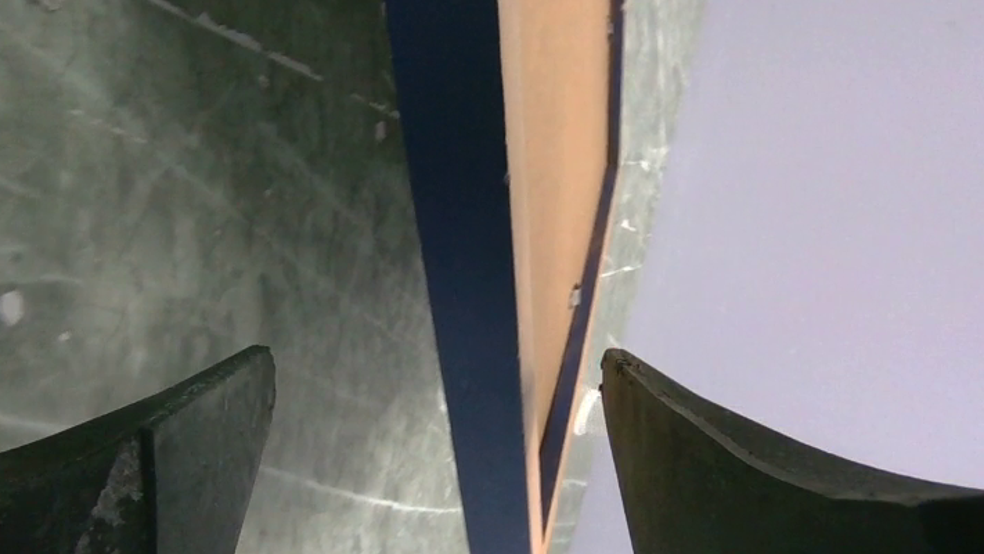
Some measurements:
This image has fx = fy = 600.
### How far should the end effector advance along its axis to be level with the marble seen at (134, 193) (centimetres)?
roughly 4.4 centimetres

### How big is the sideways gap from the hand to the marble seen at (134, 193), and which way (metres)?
0.083 metres to the left

